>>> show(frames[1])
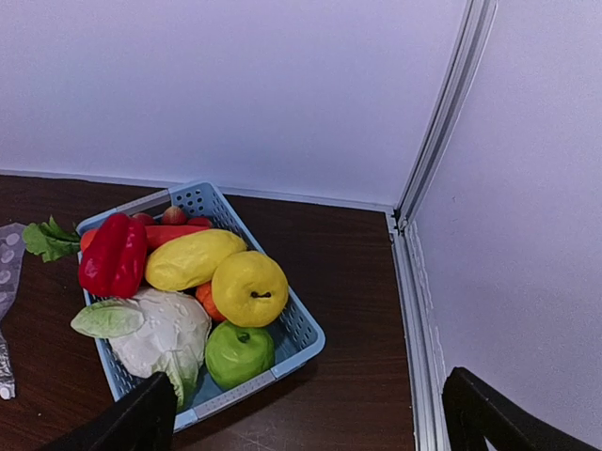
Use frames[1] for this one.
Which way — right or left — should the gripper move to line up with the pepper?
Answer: left
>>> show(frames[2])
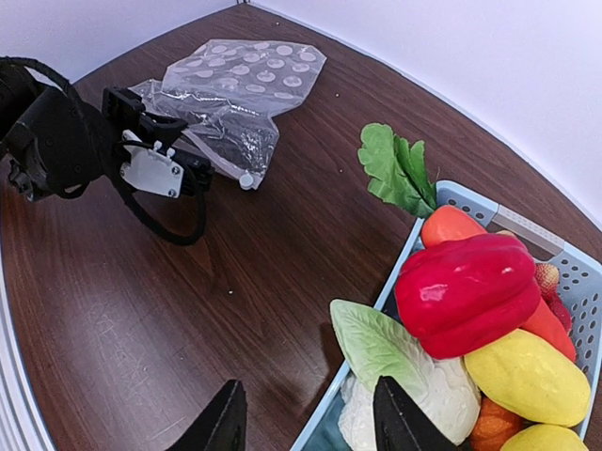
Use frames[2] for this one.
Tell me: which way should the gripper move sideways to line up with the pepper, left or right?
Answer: right
